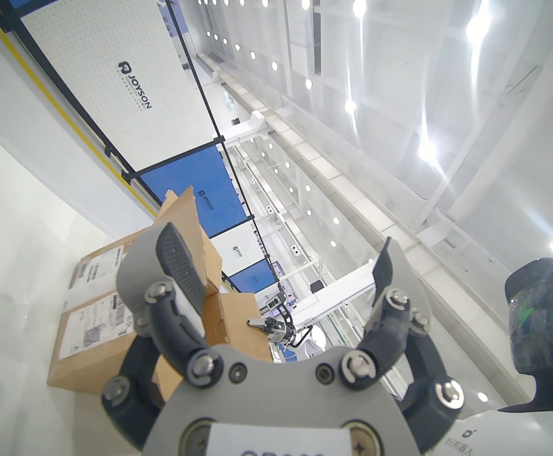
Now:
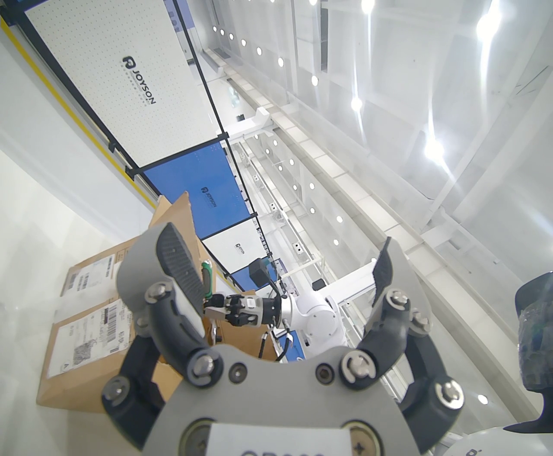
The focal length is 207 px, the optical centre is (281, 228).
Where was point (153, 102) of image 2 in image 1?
[148, 106]
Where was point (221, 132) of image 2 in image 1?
[217, 135]
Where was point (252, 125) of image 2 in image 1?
[247, 129]
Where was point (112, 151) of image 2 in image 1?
[109, 156]
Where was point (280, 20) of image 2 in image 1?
[273, 25]
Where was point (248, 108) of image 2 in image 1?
[243, 112]
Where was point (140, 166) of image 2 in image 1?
[136, 170]
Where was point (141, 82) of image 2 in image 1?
[137, 87]
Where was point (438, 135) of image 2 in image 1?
[431, 136]
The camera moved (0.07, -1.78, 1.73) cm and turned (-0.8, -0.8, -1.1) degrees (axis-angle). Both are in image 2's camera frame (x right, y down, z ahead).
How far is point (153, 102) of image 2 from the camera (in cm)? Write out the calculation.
In image 1: (148, 106)
Lens distortion: too large to triangulate
Depth ≈ 189.6 cm
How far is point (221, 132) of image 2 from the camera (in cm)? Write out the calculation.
In image 1: (217, 135)
Lens distortion: small
Without the rotation = (217, 135) rotated by (0.8, 0.8, 1.1) degrees = (222, 131)
Disparity in x = 222 - 221 = 1 px, too small to triangulate
Depth ≈ 241.9 cm
